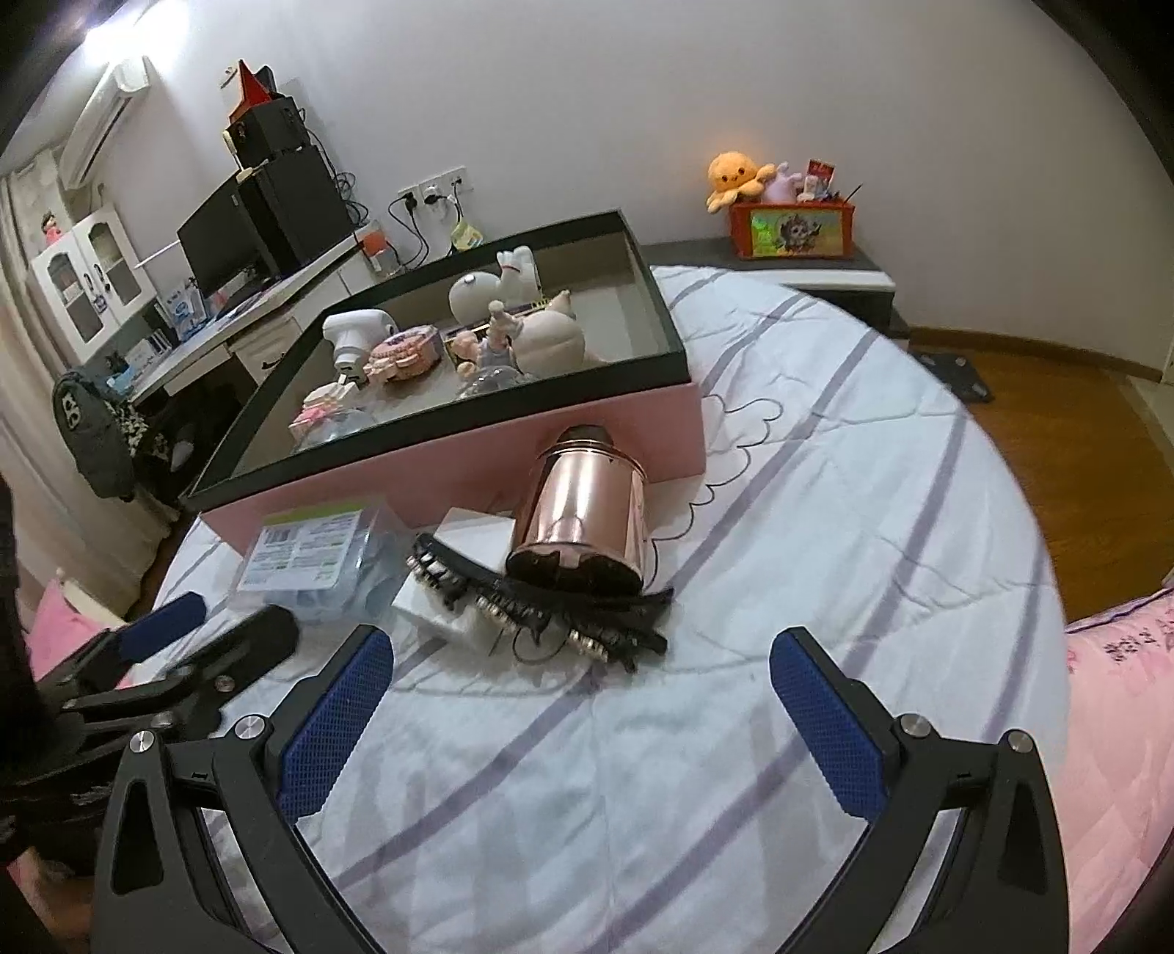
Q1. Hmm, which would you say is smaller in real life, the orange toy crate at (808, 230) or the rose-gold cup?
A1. The rose-gold cup.

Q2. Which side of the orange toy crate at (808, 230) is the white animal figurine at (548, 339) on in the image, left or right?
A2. Left.

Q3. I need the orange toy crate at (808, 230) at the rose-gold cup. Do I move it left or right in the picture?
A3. Left.

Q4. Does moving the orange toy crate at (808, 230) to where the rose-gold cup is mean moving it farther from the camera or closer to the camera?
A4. Closer.

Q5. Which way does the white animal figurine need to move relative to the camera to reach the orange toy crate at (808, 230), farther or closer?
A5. Farther.

